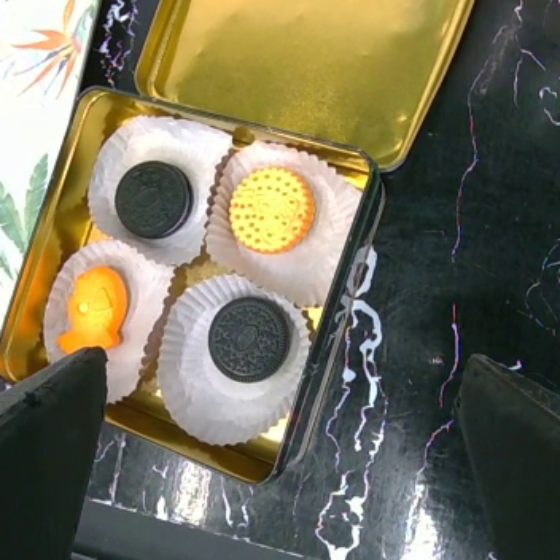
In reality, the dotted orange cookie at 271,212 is 5 cm wide.
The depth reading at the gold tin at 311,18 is 36 cm.
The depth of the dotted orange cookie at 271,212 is 34 cm.
